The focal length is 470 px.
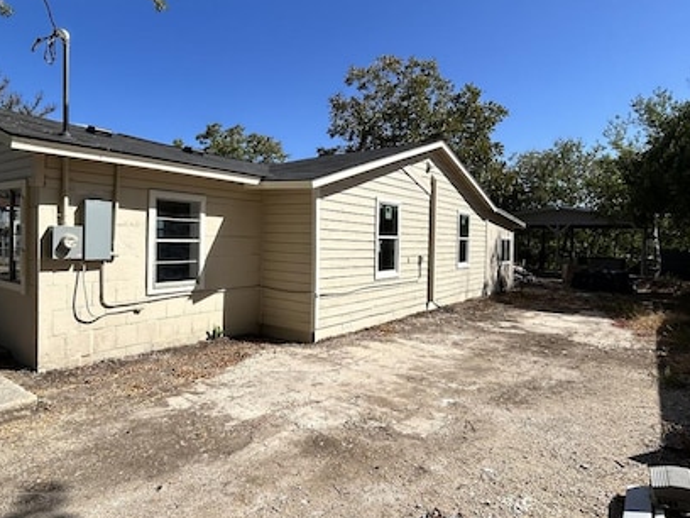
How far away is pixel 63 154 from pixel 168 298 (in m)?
2.51

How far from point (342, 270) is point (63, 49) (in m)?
5.35

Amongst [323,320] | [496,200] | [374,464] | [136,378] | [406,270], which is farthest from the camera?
[496,200]

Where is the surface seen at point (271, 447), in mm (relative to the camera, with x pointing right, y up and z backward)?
(-616, -1537, -3890)

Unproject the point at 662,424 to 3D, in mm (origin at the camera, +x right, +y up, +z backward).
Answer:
(3008, -1566, -4793)

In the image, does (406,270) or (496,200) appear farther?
(496,200)

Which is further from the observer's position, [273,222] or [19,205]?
[273,222]

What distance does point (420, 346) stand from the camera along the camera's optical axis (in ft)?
25.8

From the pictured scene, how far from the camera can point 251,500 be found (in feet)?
10.2

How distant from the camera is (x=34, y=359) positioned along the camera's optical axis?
5.46 metres

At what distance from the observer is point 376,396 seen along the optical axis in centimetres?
528

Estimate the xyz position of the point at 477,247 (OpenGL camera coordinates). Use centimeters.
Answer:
(371, 34, -1371)

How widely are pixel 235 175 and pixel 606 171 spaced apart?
1780 centimetres

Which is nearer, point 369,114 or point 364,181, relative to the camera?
point 364,181

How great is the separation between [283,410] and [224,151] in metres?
28.9

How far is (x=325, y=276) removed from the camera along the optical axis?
313 inches

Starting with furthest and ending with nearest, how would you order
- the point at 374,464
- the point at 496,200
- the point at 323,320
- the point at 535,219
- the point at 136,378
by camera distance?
the point at 496,200, the point at 535,219, the point at 323,320, the point at 136,378, the point at 374,464

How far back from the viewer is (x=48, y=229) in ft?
17.6

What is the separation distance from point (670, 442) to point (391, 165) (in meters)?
6.47

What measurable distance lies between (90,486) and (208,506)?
88 centimetres

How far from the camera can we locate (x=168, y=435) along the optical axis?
159 inches

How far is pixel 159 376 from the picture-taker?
5.63 m

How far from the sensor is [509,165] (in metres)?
32.6
